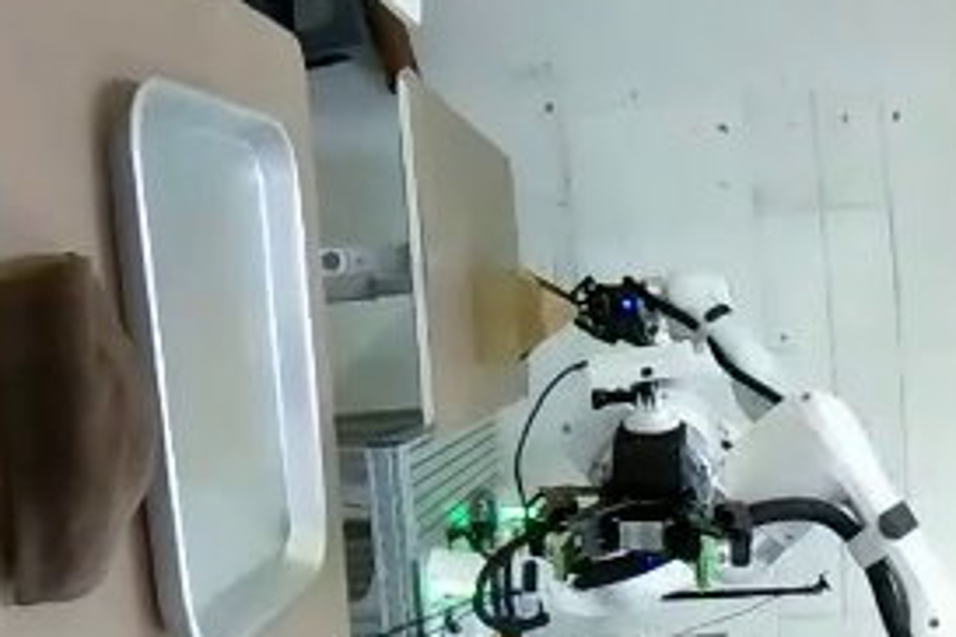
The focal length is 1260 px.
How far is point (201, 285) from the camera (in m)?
0.861
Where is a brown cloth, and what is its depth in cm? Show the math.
Position in the image: (71, 418)
Edge pixels: (51, 258), (89, 588)
Size in the image = √((89 − 51)² + (588 − 258)²) = 332 px
Actual size ≈ 16.8 cm
Depth = focal length × actual size ÷ size in the image = 1260 × 16.8 ÷ 332 = 63.8 cm
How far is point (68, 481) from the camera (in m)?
0.618
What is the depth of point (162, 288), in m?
0.799
